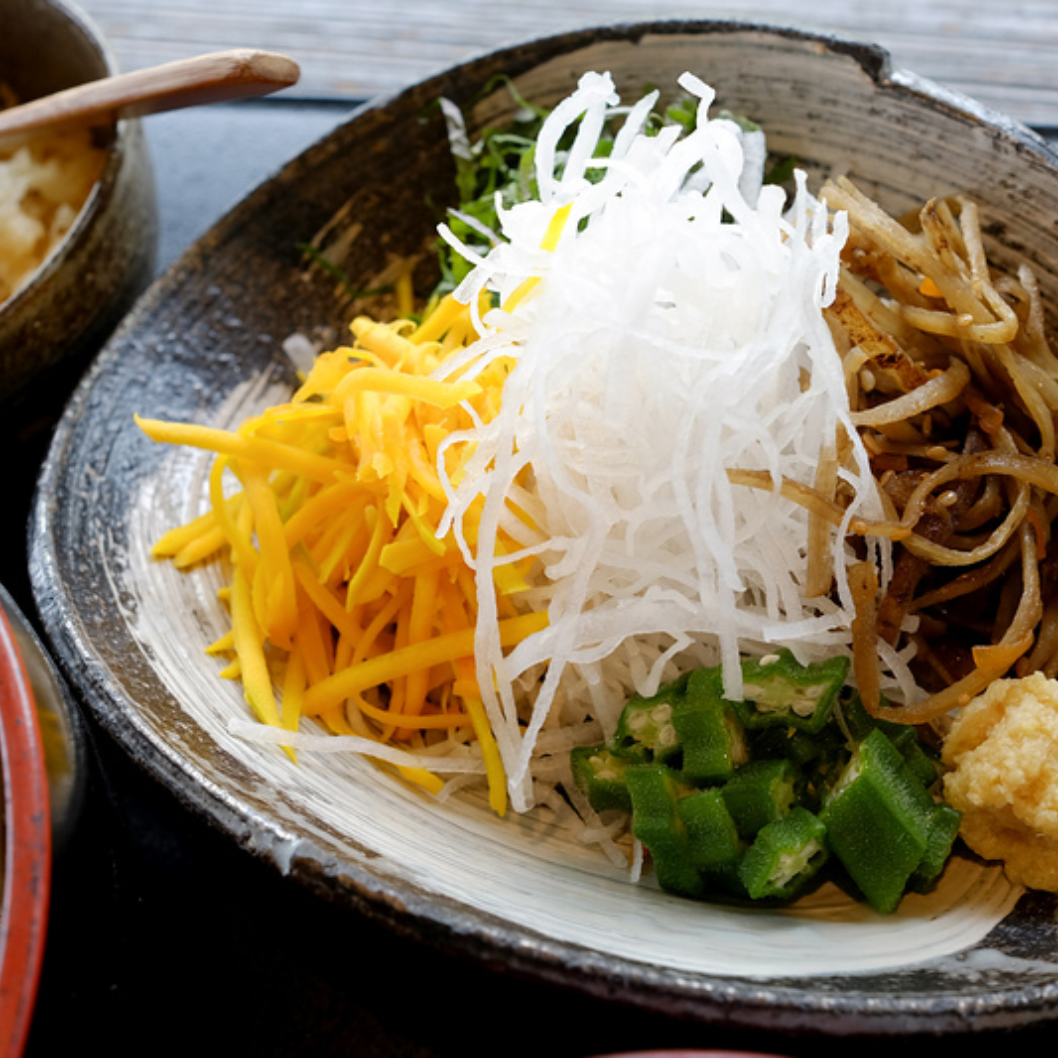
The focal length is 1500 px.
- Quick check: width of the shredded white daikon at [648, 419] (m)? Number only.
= 0.061
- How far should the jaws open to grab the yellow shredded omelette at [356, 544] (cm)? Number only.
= 6.7
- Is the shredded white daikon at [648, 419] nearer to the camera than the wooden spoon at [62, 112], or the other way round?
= shredded white daikon
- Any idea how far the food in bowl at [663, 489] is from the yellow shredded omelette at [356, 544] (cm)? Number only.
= 4.5
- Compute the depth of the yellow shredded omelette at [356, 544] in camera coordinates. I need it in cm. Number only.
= 22.0
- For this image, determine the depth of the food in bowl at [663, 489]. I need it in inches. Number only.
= 8.3
